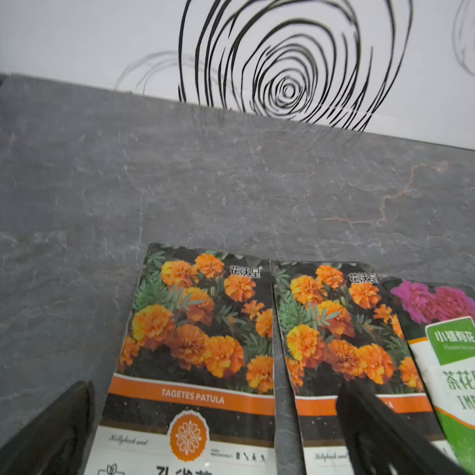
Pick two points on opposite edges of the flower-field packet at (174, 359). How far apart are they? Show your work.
Physical size ≈ 11.0 cm
Opposite edges: (118, 359), (272, 359)
Apparent size = 272 - 118 = 154 px
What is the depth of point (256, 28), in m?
0.348
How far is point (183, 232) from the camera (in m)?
0.252
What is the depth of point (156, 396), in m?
0.173
